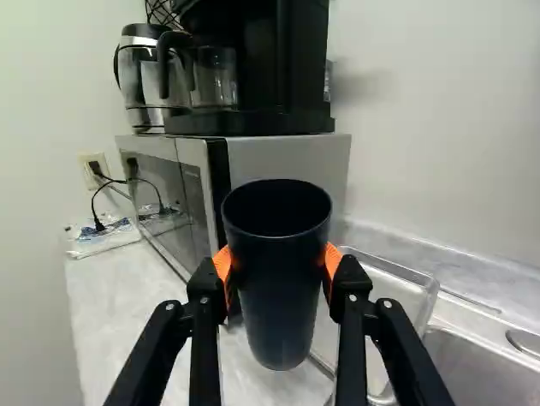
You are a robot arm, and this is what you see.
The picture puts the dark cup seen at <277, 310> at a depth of 5.4 in.
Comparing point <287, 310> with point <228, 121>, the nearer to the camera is point <287, 310>.
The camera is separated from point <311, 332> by 7.0 in.
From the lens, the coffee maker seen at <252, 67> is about 14.9 in away.
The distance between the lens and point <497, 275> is 14.5 in.
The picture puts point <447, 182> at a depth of 16.5 in.
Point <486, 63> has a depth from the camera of 13.5 in.
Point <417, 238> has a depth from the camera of 18.6 in.
